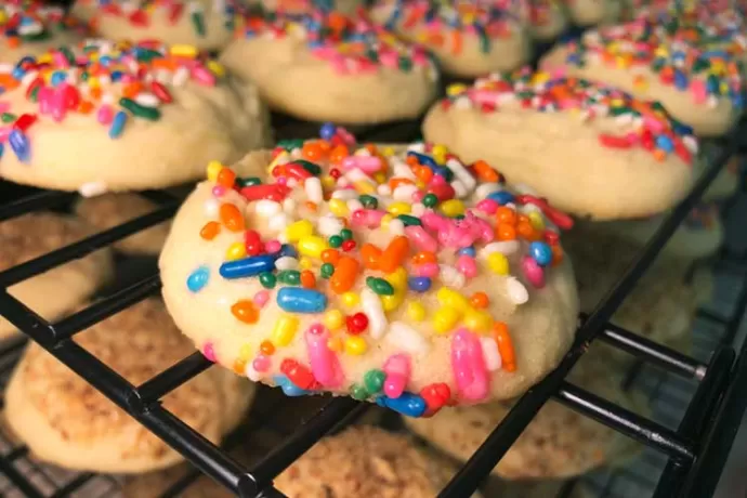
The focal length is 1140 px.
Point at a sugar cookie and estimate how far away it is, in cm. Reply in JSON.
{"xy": [371, 275], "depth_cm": 14.4}
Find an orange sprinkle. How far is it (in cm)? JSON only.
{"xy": [505, 345], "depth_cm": 14.2}
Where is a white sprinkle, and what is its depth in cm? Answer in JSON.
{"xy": [374, 313], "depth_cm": 14.0}
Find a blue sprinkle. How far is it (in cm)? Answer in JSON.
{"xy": [247, 266], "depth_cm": 14.3}
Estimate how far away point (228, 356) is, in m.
0.143
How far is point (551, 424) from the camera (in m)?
0.185
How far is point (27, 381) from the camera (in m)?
0.187
